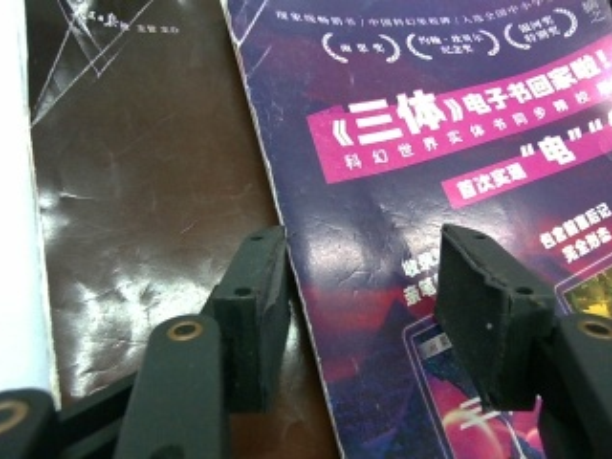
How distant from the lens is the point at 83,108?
12.7cm

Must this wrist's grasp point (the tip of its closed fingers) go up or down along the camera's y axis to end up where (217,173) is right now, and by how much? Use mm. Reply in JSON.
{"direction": "up", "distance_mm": 25}

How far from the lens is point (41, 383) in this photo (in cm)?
10.1

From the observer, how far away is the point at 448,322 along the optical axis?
0.287 ft

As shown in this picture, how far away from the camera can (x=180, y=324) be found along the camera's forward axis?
2.72 inches

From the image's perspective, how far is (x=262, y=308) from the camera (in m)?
0.071

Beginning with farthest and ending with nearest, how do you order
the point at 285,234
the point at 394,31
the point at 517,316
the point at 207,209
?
the point at 394,31, the point at 207,209, the point at 285,234, the point at 517,316

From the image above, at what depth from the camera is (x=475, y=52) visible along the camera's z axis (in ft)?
0.514

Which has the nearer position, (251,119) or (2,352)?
(2,352)

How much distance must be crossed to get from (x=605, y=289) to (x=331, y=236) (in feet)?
0.244

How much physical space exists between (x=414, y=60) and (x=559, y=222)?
7.5 centimetres

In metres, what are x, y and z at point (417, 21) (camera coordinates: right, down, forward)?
(0.044, -0.081, 0.160)

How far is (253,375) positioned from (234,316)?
0.011 metres

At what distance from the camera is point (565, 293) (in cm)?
10.3

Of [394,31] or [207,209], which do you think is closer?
[207,209]

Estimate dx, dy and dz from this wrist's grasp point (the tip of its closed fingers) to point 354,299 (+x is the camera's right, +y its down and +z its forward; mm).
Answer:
(-5, 9, -17)

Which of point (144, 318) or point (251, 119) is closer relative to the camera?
point (144, 318)

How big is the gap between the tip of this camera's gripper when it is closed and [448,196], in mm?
30

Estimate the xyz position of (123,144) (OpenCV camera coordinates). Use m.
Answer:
(-0.054, -0.025, 0.126)

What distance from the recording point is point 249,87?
0.423 feet

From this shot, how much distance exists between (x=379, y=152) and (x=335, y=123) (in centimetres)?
1.6

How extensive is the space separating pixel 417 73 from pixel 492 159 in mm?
42

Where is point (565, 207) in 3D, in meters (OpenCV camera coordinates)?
(0.077, -0.007, 0.119)

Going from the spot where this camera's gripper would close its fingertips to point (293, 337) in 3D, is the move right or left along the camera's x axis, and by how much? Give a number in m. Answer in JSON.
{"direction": "left", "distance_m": 0.019}

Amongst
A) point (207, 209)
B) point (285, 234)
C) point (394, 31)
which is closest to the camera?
point (285, 234)

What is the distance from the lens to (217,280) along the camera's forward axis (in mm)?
113

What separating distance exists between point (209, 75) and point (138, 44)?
0.080ft
